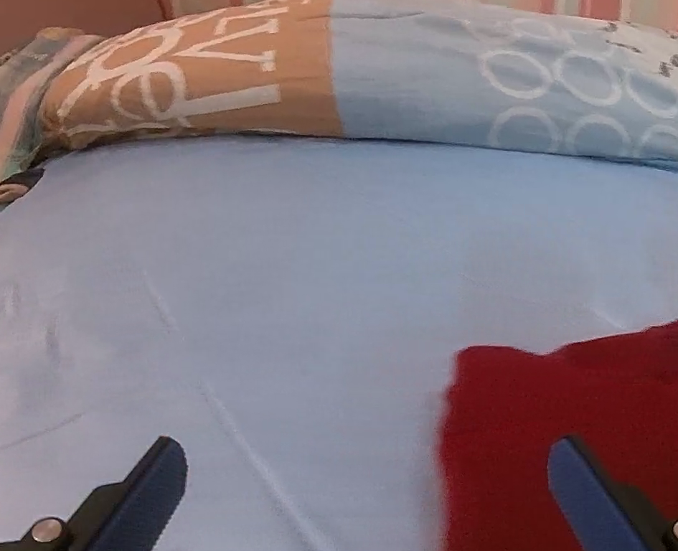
> From point 67,455, how far is the bed seen at 222,303 (millimeters)?
162
> How far from the camera would you say the quilt seen at 437,74 is (millimeters)?
499
> what's the real distance point 204,457 to the quilt seen at 437,74
Measure in millimeters.
486
